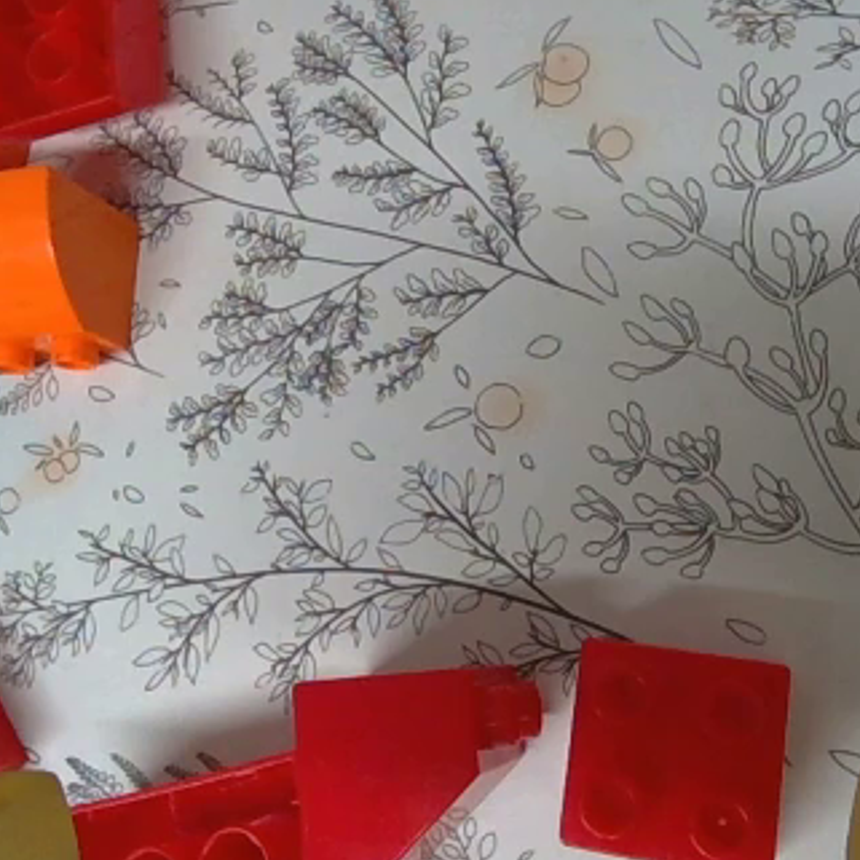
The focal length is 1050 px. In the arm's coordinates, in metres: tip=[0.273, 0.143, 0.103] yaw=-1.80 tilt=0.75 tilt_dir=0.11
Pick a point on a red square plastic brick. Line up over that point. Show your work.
Red square plastic brick: at (676, 754)
Spot straight below the gripper: (595, 763)
Gap right in the picture ≈ 0.012 m
Gap up in the picture ≈ 0.001 m
Picture right, in the arm's axes = (cos(yaw), sin(yaw)) = (cos(-1.80), sin(-1.80)) = (-0.227, -0.974)
Picture up, in the arm's axes = (-sin(yaw), cos(yaw)) = (0.974, -0.227)
Move = gap right × picture right + gap up × picture up = 0.012 × (-0.227, -0.974) + 0.001 × (0.974, -0.227) = (-0.002, -0.012) m
Target = tip + move = (0.273, 0.143) + (-0.002, -0.012) = (0.271, 0.131) m
Length of the move = √((-0.002)² + (-0.012)²) = 0.012 m
Lined up before the move (within 0.02 m)? 0.012 < 0.02, so yes
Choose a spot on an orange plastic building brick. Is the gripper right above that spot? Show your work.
Orange plastic building brick: at (28, 258)
Spot straight below the gripper: (595, 763)
Gap right in the picture ≈ -0.103 m
Gap up in the picture ≈ 0.092 m
Picture right, in the arm's axes = (cos(yaw), sin(yaw)) = (cos(-1.80), sin(-1.80)) = (-0.227, -0.974)
Picture up, in the arm's axes = (-sin(yaw), cos(yaw)) = (0.974, -0.227)
Move = gap right × picture right + gap up × picture up = -0.103 × (-0.227, -0.974) + 0.092 × (0.974, -0.227) = (0.113, 0.079) m
Target = tip + move = (0.273, 0.143) + (0.113, 0.079) = (0.386, 0.222) m
Length of the move = √(0.113² + 0.079²) = 0.138 m
Lined up (within 0.02 m)? 0.138 ≥ 0.02, so no
